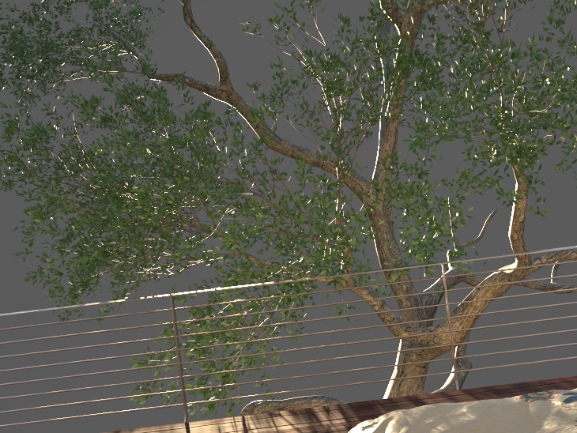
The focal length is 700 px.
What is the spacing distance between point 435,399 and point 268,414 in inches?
39.3

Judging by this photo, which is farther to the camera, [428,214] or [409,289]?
[409,289]

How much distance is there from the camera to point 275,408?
40.3ft

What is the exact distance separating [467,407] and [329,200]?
5.42 metres

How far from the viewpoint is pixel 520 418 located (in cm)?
207

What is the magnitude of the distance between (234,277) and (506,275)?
4.55m

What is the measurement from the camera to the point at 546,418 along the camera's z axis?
2.03 meters

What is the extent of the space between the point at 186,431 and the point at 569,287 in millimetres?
10821

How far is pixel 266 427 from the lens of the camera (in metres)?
4.04

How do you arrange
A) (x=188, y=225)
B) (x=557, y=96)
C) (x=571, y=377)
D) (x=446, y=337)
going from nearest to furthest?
1. (x=571, y=377)
2. (x=557, y=96)
3. (x=188, y=225)
4. (x=446, y=337)

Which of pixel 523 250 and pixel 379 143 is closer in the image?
pixel 523 250

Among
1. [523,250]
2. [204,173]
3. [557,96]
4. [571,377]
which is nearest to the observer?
[571,377]

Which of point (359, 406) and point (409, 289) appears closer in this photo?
point (359, 406)

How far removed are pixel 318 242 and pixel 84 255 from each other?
3404 millimetres

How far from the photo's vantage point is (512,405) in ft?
7.04

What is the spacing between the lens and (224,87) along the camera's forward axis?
37.2 ft

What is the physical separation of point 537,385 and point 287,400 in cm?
874

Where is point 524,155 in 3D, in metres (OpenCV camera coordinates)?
(2.18, -0.56, 6.26)

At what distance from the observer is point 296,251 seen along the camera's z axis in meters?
7.46

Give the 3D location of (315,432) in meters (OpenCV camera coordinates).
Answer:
(0.15, 1.16, 3.84)

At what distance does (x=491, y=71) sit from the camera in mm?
7345

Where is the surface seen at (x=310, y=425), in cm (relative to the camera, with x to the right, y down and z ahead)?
(13, 116, 396)

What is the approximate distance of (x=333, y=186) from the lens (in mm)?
7387
